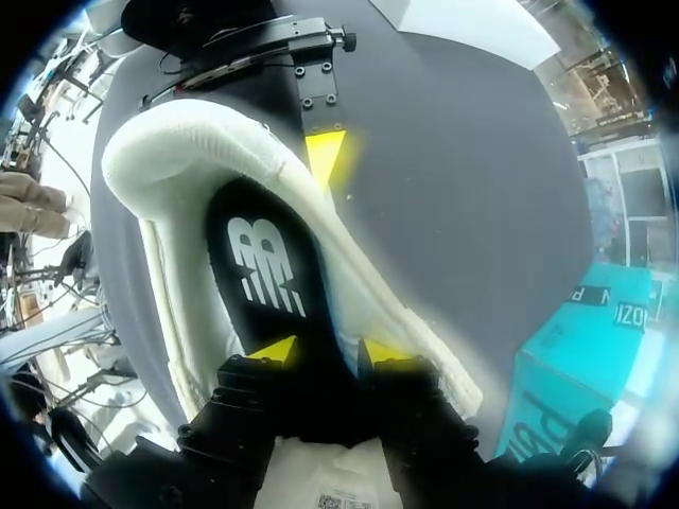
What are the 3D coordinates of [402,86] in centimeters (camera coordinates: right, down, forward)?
(6.2, -15.1, 14.8)

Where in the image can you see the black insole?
[265, 265]

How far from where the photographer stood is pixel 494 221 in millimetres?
161

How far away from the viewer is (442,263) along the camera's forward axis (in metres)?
0.16

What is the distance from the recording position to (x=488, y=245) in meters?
0.16

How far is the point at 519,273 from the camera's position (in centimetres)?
16.6

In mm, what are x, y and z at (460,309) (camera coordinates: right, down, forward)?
(108, 43, 163)

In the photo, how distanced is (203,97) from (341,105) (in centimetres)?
12.3

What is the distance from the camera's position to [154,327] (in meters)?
0.14

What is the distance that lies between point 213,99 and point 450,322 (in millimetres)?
277

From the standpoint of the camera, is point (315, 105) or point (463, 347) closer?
point (315, 105)

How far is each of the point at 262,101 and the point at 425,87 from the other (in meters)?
0.15

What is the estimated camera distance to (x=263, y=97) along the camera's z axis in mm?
140

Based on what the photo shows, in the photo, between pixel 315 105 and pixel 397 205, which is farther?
pixel 397 205

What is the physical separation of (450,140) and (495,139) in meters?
0.07

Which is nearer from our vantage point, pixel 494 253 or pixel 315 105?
pixel 315 105

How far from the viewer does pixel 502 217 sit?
16.1 centimetres

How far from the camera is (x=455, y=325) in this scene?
163 mm
